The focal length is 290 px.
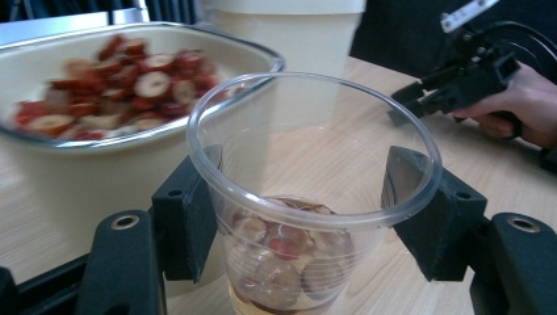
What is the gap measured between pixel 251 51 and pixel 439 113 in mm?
331

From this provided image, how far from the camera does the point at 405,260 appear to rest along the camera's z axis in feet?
0.710

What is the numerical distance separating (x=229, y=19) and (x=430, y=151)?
224 mm

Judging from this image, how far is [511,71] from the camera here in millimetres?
290

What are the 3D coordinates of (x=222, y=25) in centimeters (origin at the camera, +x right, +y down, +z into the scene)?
(-5.1, -12.1, 25.8)

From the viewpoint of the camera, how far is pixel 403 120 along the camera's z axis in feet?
0.314

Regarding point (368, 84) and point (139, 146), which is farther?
point (368, 84)

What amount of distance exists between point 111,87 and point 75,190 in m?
0.059

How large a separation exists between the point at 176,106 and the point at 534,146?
1.385 ft

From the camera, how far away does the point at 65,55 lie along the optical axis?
0.181 meters

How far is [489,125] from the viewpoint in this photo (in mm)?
336

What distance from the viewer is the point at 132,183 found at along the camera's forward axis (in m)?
0.114

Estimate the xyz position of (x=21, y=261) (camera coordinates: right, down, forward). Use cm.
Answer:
(-17.8, 7.2, 19.6)

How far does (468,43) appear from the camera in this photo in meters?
0.309

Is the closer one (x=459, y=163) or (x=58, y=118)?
(x=58, y=118)

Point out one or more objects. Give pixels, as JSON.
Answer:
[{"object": "clear plastic cup", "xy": [309, 190]}]

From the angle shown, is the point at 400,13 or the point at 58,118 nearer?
the point at 58,118

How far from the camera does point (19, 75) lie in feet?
0.526
